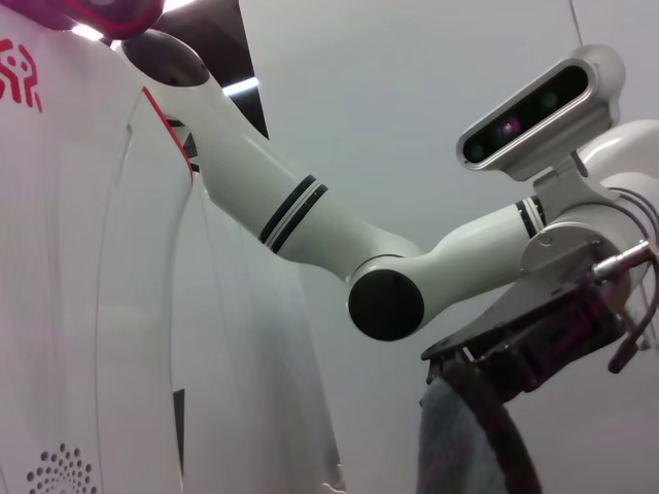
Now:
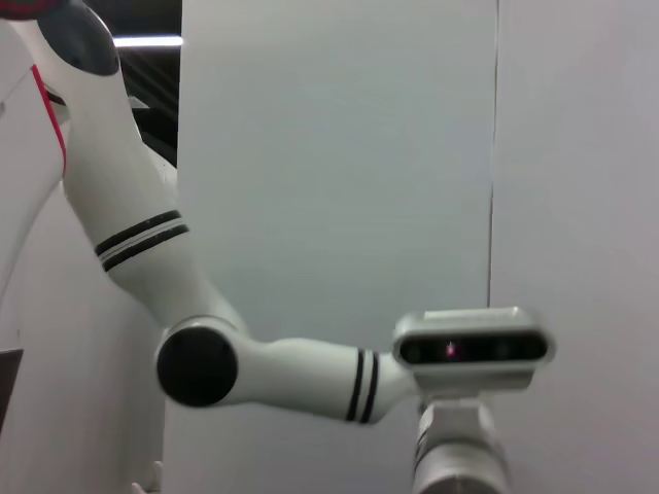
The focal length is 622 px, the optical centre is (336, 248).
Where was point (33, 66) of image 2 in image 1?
[144, 88]
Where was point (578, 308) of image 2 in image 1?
out of view
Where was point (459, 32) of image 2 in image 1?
out of view
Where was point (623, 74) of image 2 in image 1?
out of view
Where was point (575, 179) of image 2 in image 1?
out of view
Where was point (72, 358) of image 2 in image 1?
[224, 392]
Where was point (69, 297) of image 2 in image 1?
[207, 337]
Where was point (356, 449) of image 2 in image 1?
[525, 398]
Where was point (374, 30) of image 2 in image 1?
out of view
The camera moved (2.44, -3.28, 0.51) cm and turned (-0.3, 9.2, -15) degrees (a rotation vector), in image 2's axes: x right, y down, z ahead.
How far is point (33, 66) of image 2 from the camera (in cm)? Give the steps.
In image 1: (144, 88)
Lens distortion: small
Corrected for the turn = (144, 88) rotated by (0.3, -9.2, 15) degrees = (82, 14)
Disparity in y = 14 - 66 = -52 px
Pixels from centre = 14 - 248 = -234 px
Depth = (focal length * move down - pixels from centre * move ahead) / disparity = (622 * (-3.28) - (-234) * 0.51) / (-52) = (-2040.16 - (-119.34)) / (-52) = -1920.82 / (-52) = 36.9 cm
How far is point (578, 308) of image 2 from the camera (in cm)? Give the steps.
In image 1: out of view, so can't triangulate
Depth by eye: about 71.5 cm
